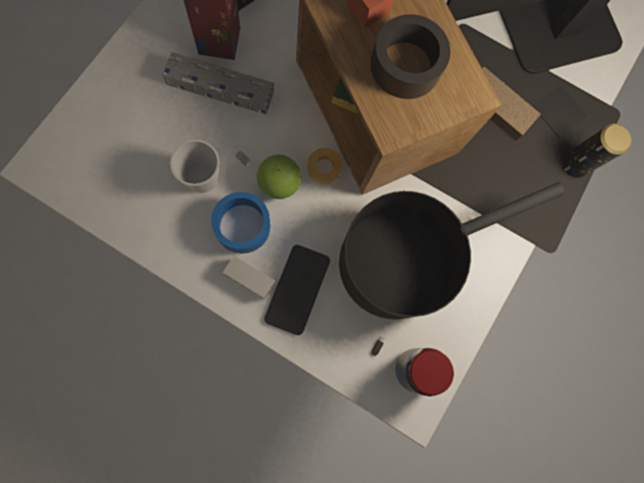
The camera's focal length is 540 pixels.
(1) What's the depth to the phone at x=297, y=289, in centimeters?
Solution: 92.6
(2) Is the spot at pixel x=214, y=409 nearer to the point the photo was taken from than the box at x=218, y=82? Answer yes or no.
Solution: no
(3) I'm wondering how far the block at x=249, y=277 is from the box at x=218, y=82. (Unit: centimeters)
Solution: 34.8
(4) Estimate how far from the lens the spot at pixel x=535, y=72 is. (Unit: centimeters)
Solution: 104.0
